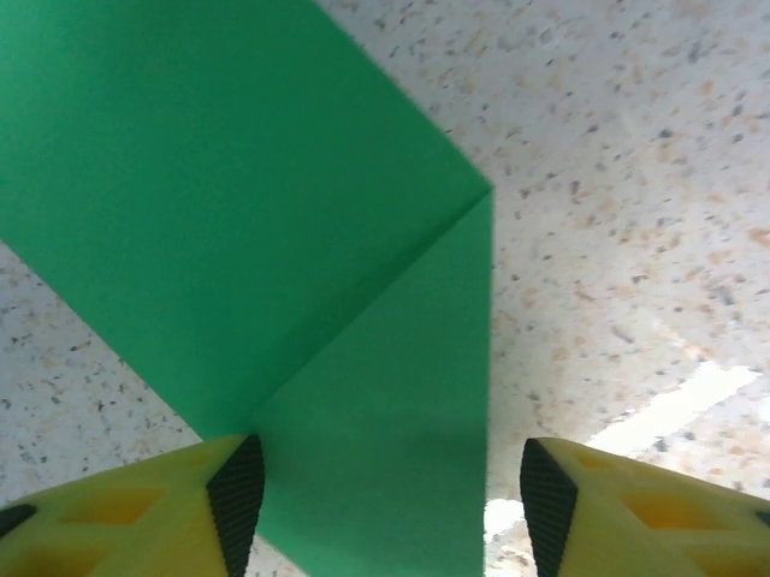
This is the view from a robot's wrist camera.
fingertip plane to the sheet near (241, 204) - 5.2 cm
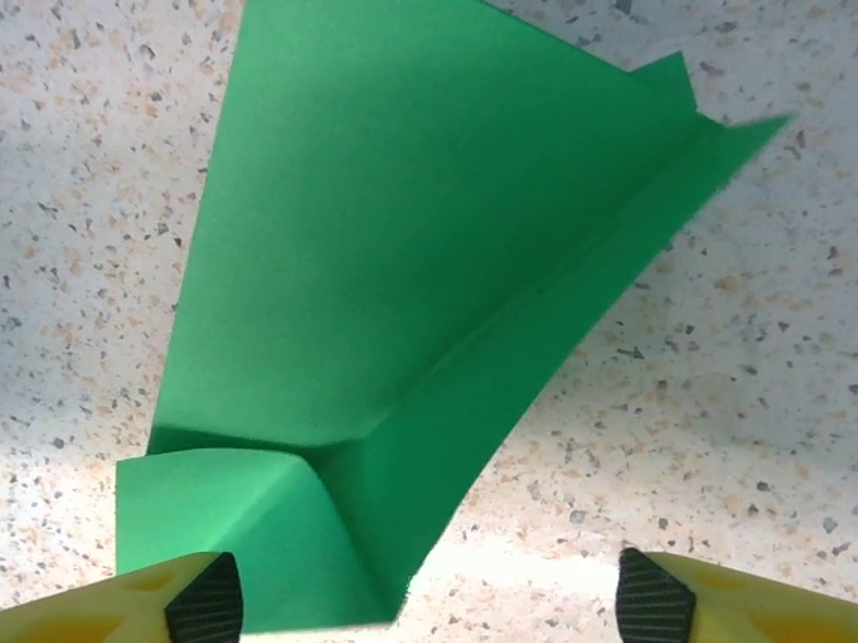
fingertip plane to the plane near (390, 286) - 5.2 cm
